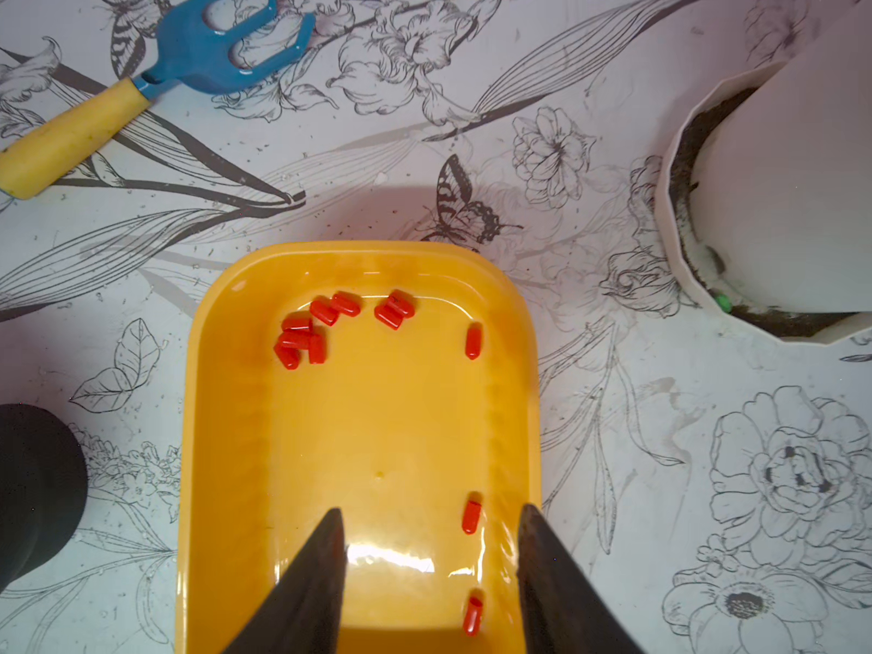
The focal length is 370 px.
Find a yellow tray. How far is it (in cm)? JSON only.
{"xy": [383, 432], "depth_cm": 23.3}
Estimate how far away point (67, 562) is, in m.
0.231
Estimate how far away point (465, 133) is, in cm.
24.8
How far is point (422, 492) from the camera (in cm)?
23.1
